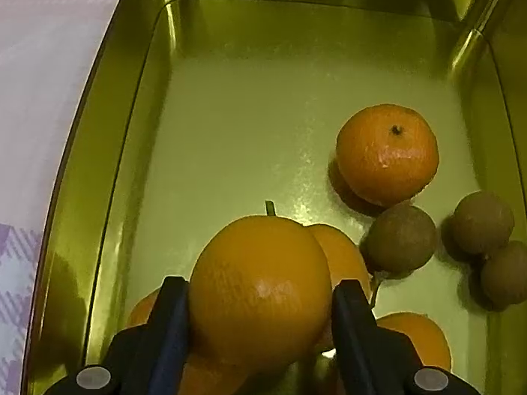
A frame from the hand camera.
Q: Which side edge, left or right, could the orange at pixel 388,155 reach with the shorter sideways trip?
A: Right.
Q: Assuming grippers parked at each side edge of the image and the closer one picks things up, will the left gripper pick up the orange at pixel 388,155?
A: No.
